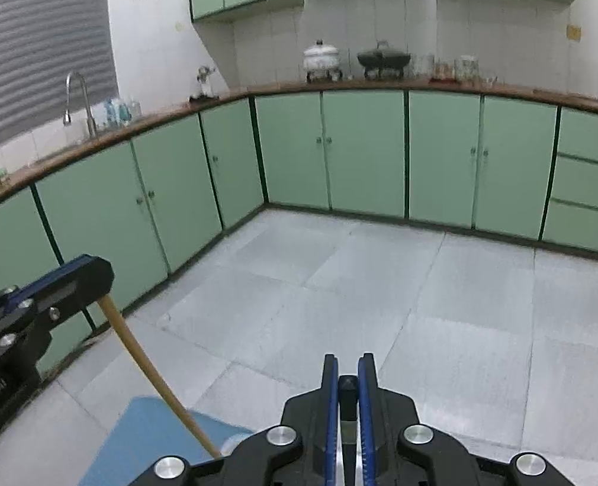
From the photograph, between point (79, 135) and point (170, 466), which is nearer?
point (170, 466)

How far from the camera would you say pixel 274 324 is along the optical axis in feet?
4.544

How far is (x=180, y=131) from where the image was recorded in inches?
65.84

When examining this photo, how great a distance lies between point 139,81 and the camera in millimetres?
1932

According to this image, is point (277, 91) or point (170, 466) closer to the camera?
point (170, 466)

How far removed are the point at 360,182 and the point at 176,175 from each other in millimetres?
974

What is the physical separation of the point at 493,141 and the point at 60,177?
73.19 inches

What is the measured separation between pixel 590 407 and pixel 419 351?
0.630 meters

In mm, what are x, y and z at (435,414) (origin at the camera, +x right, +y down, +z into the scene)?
(388, 498, 920)

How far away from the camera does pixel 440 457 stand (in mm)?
62

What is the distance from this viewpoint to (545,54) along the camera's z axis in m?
1.504

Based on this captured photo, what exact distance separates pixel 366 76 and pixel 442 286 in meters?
1.277

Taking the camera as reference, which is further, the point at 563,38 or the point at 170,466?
the point at 563,38

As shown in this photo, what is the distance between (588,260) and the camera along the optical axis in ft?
4.630

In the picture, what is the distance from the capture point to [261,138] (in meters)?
2.165

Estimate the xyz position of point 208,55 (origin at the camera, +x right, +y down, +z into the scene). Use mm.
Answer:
(-690, -1364, 2345)

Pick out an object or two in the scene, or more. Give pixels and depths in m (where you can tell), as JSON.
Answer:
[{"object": "wooden chopstick", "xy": [152, 372]}, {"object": "black chopstick", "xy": [349, 454], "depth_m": 0.103}, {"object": "blue mat", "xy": [140, 437], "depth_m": 0.435}]

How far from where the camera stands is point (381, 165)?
72.88 inches
